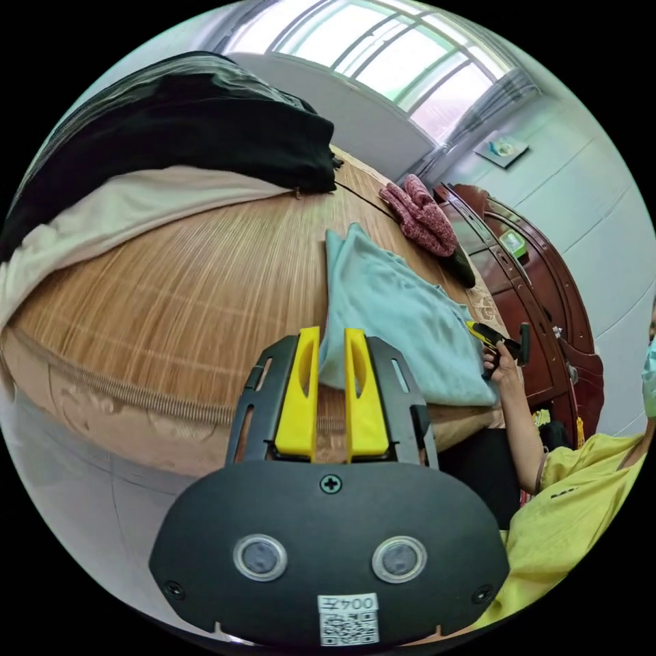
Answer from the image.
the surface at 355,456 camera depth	0.06 meters
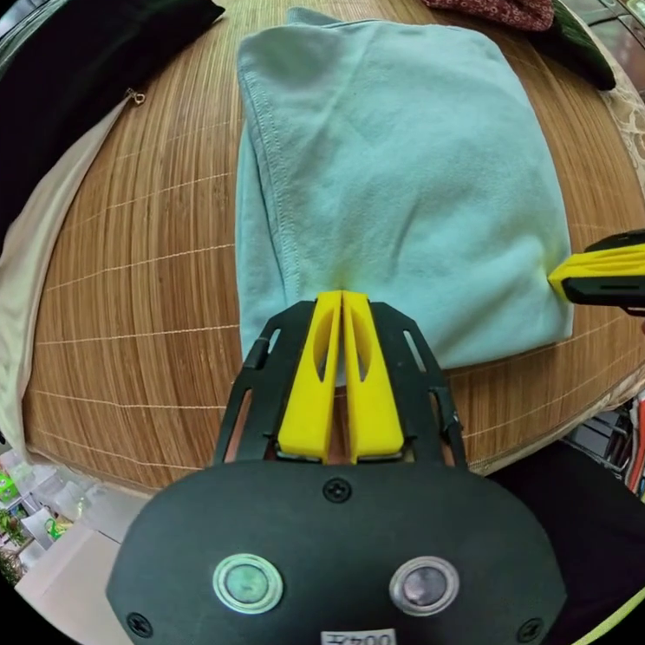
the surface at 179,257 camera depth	0.19 meters
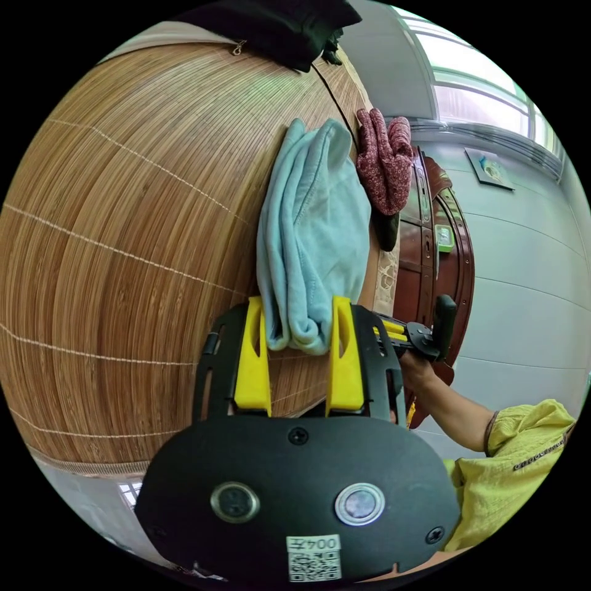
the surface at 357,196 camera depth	0.27 meters
